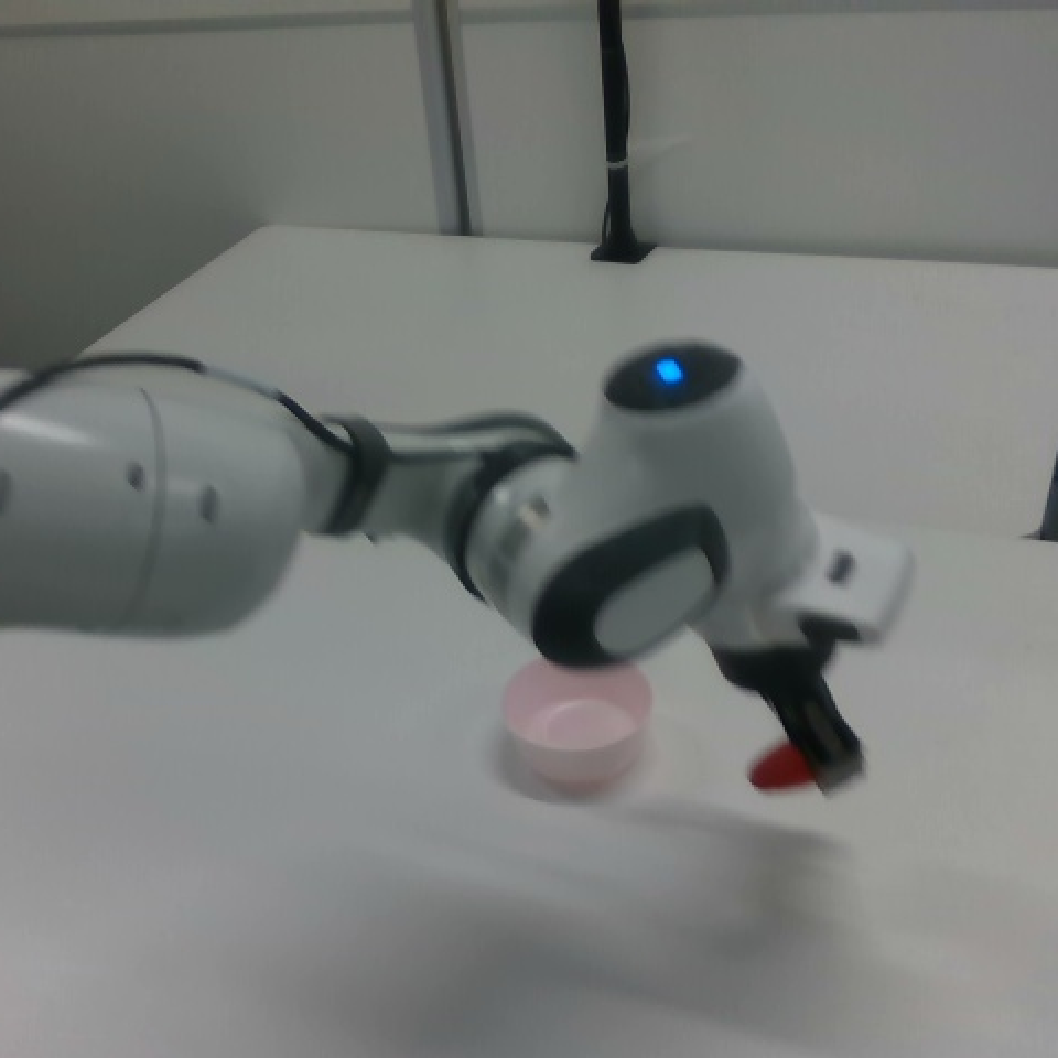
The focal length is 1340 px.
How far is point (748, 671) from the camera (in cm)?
78.2
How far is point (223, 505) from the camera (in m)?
0.54
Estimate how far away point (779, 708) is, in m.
0.82
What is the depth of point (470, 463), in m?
0.73
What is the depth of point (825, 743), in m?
0.79
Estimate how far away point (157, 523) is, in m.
0.53
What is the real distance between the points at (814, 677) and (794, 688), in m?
0.01
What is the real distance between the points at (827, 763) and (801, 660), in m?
0.07
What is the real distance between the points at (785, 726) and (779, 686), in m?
0.05
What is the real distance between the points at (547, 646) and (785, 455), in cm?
16.0
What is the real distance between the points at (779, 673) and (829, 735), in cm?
5.3
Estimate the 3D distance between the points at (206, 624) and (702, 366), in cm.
27.7
